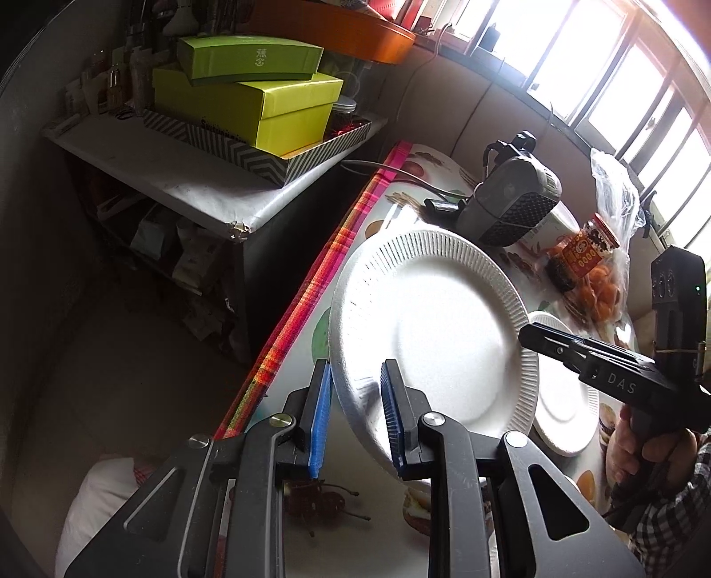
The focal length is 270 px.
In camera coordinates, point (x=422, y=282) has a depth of 17 centimetres.
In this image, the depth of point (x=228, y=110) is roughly 23 centimetres.
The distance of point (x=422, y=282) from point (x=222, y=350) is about 73 centimetres.
